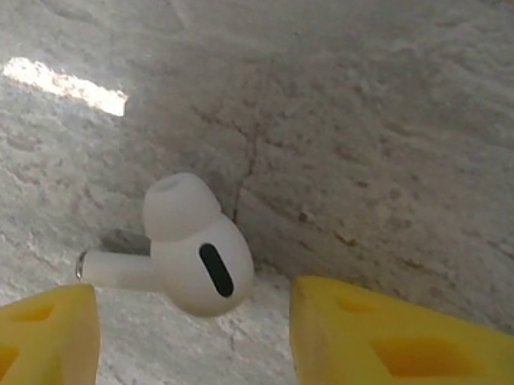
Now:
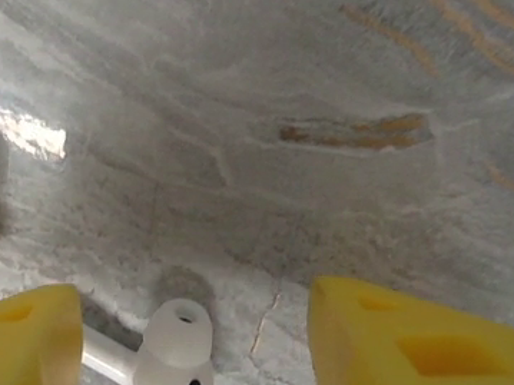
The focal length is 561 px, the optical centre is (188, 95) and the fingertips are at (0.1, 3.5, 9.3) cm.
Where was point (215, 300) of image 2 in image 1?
[186, 168]
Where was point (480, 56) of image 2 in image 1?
out of view
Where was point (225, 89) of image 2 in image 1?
out of view
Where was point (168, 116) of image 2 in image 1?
out of view
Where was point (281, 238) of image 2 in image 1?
[251, 90]
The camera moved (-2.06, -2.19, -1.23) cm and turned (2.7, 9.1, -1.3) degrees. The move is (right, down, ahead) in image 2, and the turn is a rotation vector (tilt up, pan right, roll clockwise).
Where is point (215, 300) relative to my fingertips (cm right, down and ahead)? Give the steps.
Match in image 1: (186, 168)
Lens distortion: small
Corrected for the turn = (186, 168) rotated by (-2.7, -9.1, 1.3) degrees = (94, 195)
Disparity in x = 94 - 215 = -121 px
Pixels from centre = 94 - 188 = -94 px
Depth = (focal length * move right - pixels from centre * move ahead) / disparity = (561 * (-2.06) - (-94) * (-1.23)) / (-121) = (-1155.66 - 115.62) / (-121) = -1271.28 / (-121) = 10.5 cm
Right of the camera = (x - centre x) * depth / focal length = (215 - 188) * 10.5 / 561 = 0.5 cm
Down from the camera = (y - centre y) * depth / focal length = (300 - 95) * 10.5 / 561 = 3.8 cm
Offset = (right, down, depth) - fingertips = (0.5, 3.8, 10.5) - (0.1, 3.5, 9.3) = (0.4, 0.3, 1.2) cm
If I closed now, would that point be between the fingertips? maybe
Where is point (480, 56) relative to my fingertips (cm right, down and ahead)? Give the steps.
Match in image 1: out of view, so can't triangulate
Depth: about 8.5 cm
Right of the camera = (x - centre x) * depth / focal length = (480 - 188) * 8.5 / 561 = 4.4 cm
Down from the camera = (y - centre y) * depth / focal length = (56 - 95) * 8.5 / 561 = -0.6 cm
Offset = (right, down, depth) - fingertips = (4.4, -0.6, 8.5) - (0.1, 3.5, 9.3) = (4.3, -4.1, -0.8) cm
If I closed now, would that point be between the fingertips? no
